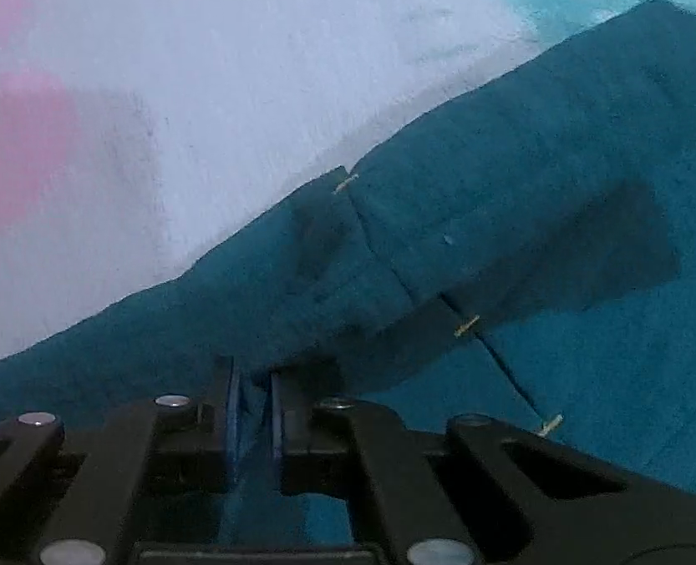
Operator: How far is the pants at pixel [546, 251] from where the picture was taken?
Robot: 16.9 cm
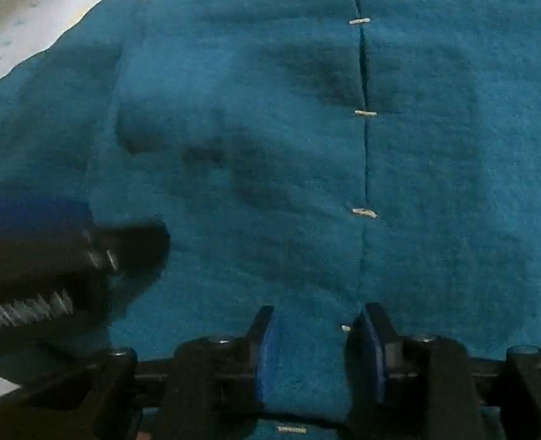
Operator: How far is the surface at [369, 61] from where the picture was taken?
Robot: 13.5 cm
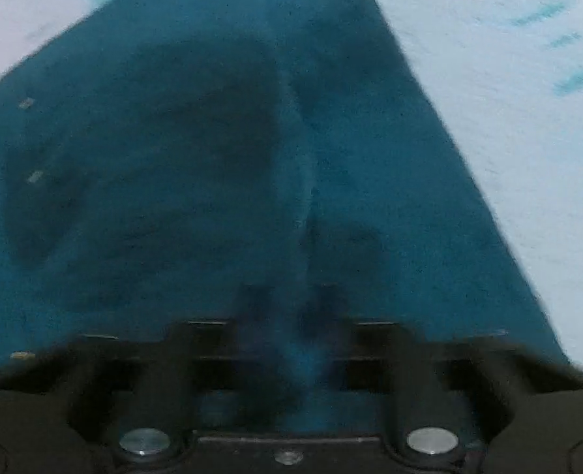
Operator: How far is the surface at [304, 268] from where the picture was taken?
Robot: 15.5 cm
